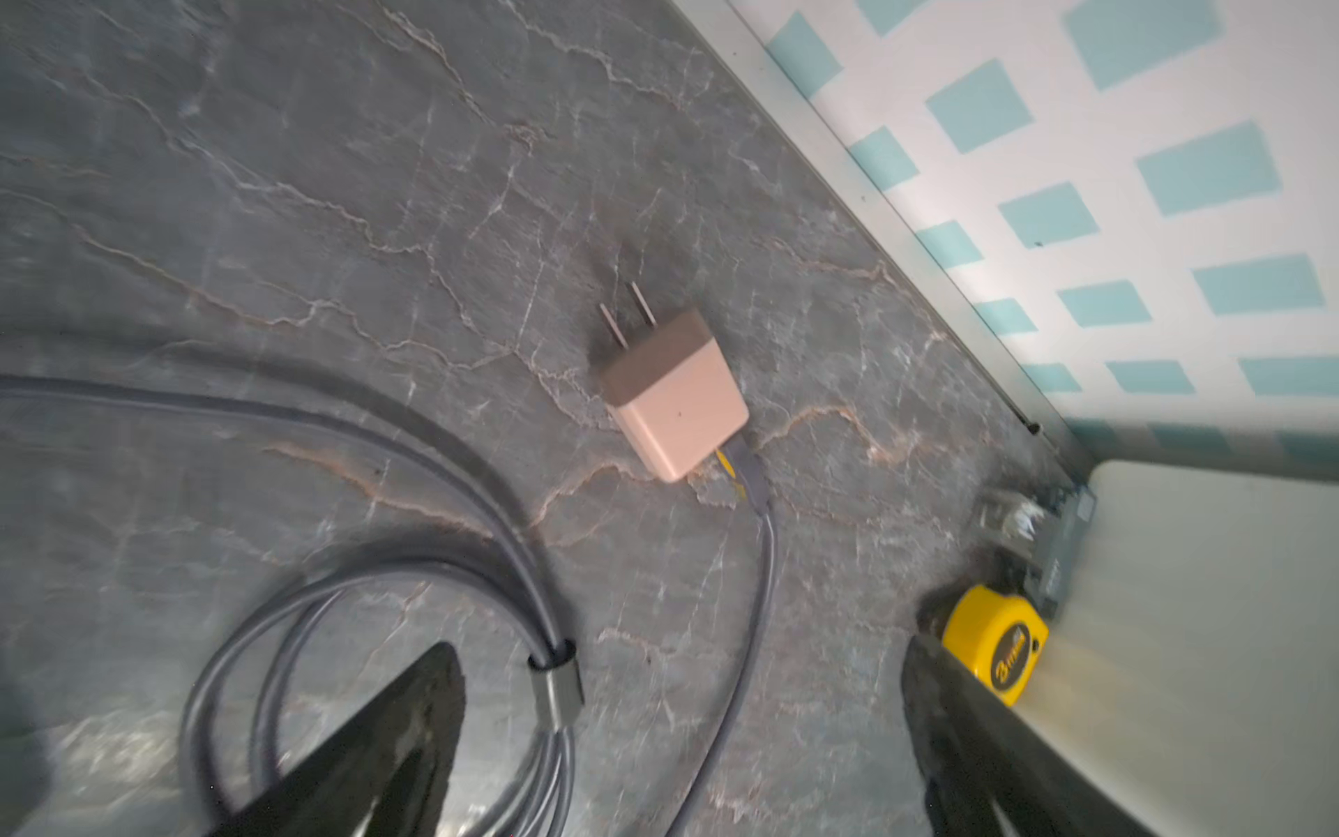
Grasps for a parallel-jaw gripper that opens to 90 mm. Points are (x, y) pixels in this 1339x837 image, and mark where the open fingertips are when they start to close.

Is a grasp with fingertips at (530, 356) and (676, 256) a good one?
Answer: No

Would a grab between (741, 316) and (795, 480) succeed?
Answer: No

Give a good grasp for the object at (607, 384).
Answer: [[588, 445], [721, 342]]

